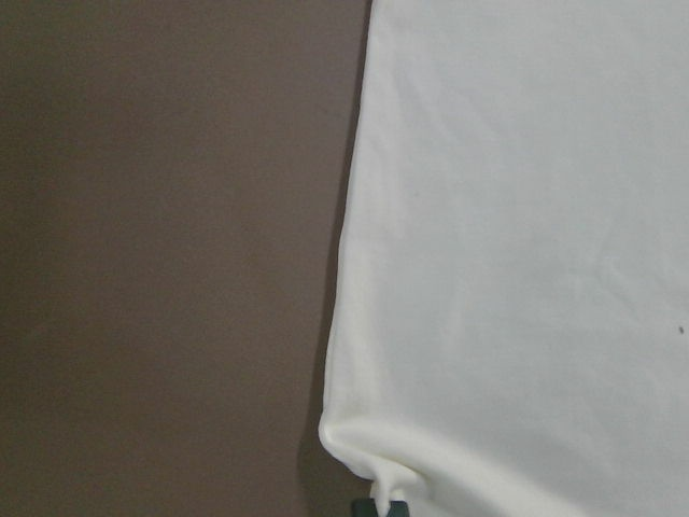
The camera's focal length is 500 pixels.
Input: Depth of pixel x=221, y=458 from the viewer in meters? Format: JSON
Output: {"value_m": 0.17}
Input: Let me know the depth of pixel x=446, y=102. Give it in meters. Format: JSON
Output: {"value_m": 0.20}
Input: How far from the camera would you say pixel x=365, y=63 is in meters? Format: JSON
Output: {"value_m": 0.20}
Input: What distance separates pixel x=604, y=500 from the camera in meters? Format: JSON
Output: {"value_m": 0.19}
Input: How far off is pixel x=668, y=200 from whoever took this picture in meters? Format: JSON
Output: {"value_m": 0.21}
Input: Quick one: depth of pixel x=578, y=457 in meters? Format: JSON
Output: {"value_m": 0.19}
